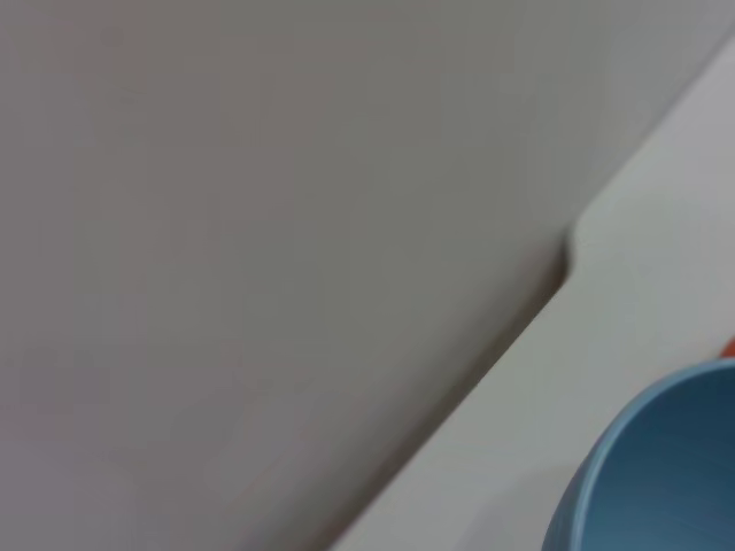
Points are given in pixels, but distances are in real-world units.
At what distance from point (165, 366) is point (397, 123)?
0.141 meters

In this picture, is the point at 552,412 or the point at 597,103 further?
the point at 597,103

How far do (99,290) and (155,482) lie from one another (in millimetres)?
95

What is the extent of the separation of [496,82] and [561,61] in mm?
61

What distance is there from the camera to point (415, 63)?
299 mm

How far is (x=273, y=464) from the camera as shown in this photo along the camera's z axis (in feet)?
1.102

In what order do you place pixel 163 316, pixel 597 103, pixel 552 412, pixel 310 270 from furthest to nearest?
pixel 597 103
pixel 552 412
pixel 310 270
pixel 163 316

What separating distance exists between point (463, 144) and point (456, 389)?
0.166m

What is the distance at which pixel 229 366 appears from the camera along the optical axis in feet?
0.939

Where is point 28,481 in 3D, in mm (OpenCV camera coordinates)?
(-111, 68, 237)

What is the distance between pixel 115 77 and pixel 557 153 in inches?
11.46

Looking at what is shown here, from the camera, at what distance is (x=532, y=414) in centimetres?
38.0

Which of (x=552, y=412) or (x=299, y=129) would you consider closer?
(x=299, y=129)

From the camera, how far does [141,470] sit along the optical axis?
27.3 cm

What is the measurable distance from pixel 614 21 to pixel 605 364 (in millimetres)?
202

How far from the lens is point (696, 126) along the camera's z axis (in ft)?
1.692

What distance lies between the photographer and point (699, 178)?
0.477 m

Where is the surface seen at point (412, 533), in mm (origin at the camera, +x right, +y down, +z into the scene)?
(26, 126, 349)

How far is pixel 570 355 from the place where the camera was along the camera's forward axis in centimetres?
40.1

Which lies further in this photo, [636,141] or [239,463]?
[636,141]

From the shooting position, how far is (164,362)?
10.25 inches

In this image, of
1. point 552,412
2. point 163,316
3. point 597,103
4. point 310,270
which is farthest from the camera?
point 597,103

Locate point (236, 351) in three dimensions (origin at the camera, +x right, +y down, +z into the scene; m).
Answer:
(-0.051, 0.030, 0.286)
